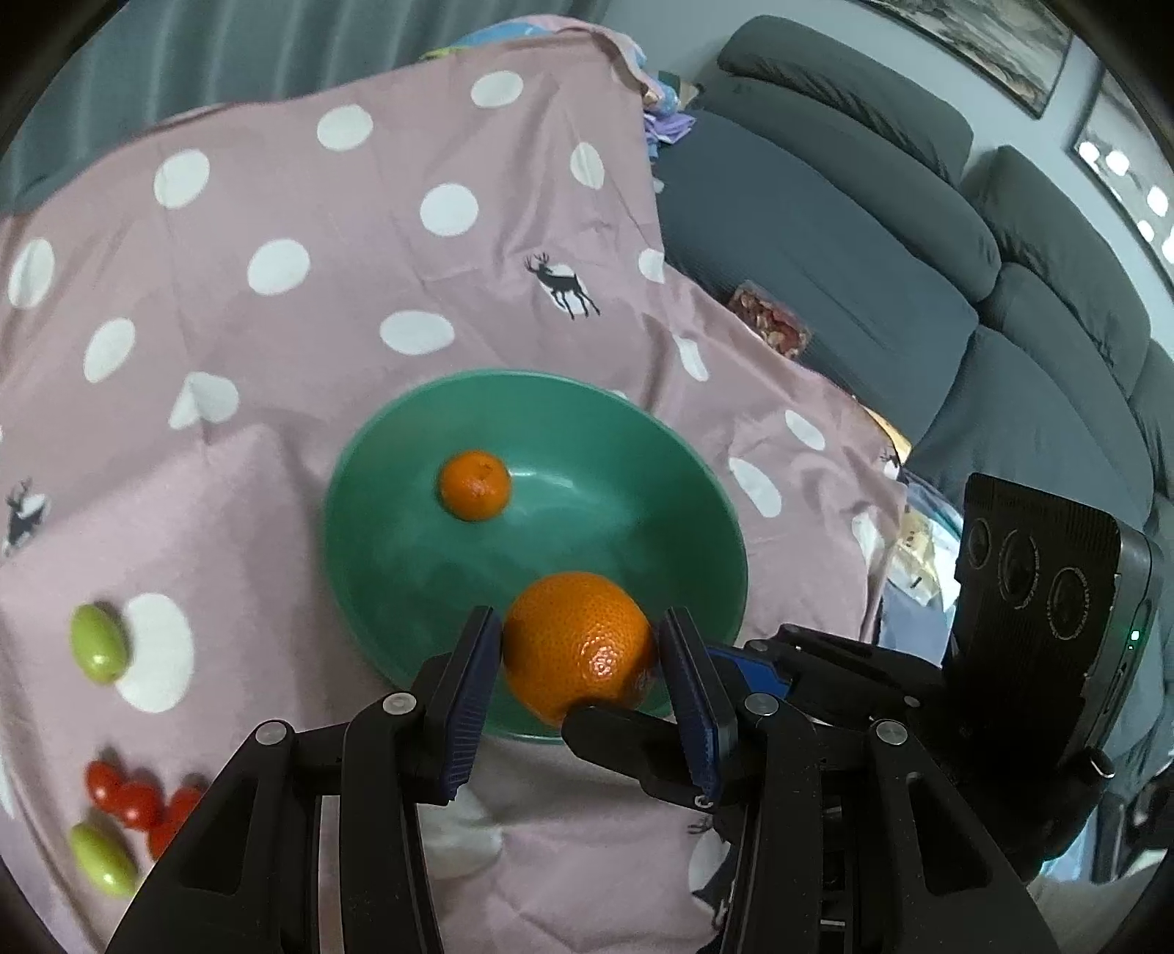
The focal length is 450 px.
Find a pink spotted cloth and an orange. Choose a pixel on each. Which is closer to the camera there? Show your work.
Pink spotted cloth: at (250, 276), depth: about 32.1 cm
Orange: at (475, 485), depth: about 25.7 cm
Compare the depths: 25.7 < 32.1
Closer: orange
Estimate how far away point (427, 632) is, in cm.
22.5
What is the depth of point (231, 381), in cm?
26.7
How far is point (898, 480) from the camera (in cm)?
53.6
